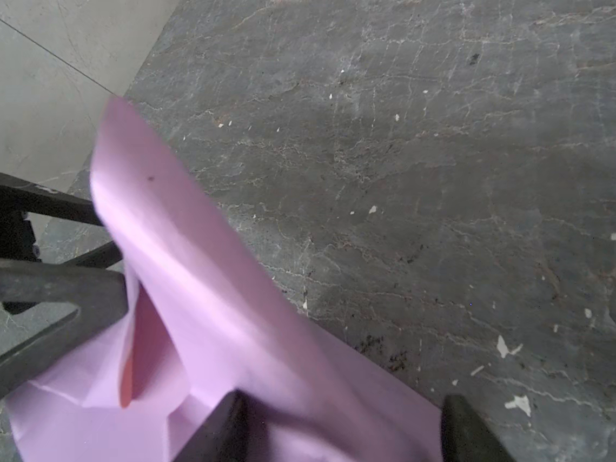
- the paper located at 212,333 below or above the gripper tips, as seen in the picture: Above
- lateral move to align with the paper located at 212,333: Left: 2.7 centimetres
